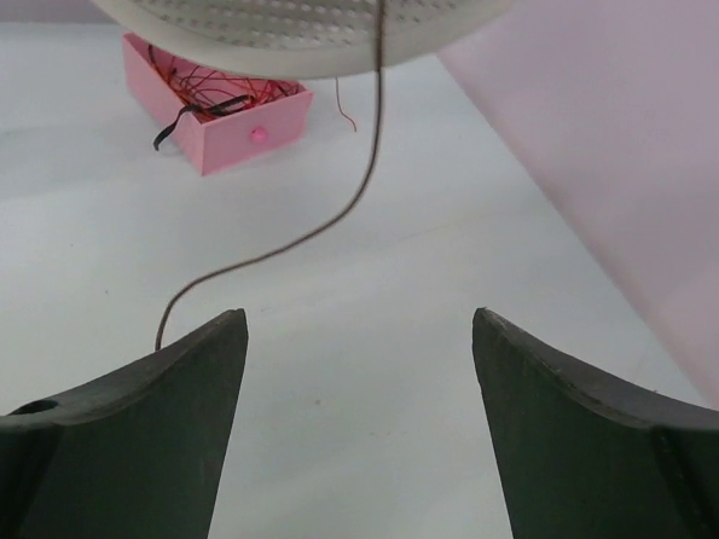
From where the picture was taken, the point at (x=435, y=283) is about 21.8 inches away.
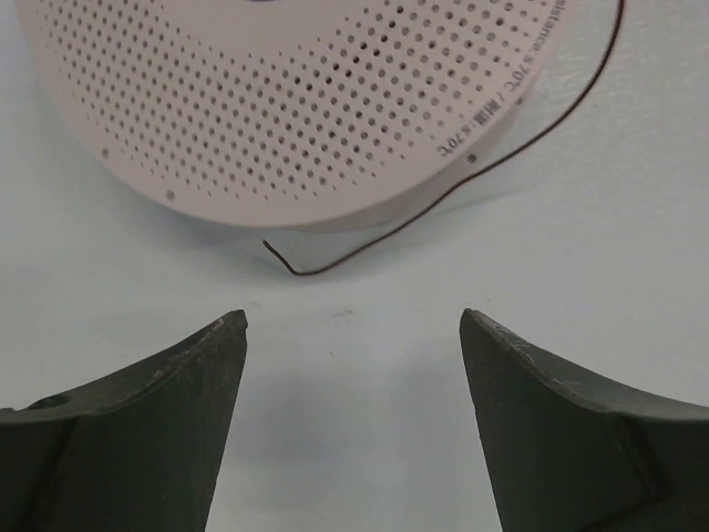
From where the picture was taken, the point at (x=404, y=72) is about 5.0 inches away.
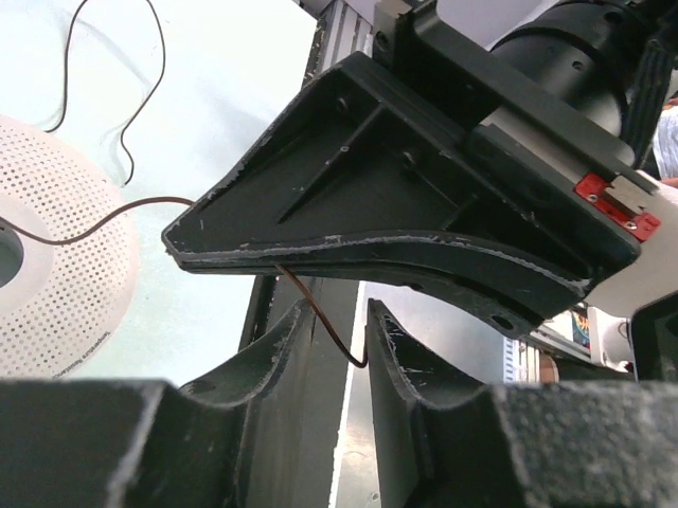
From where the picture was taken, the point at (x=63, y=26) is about 15.4 inches away.
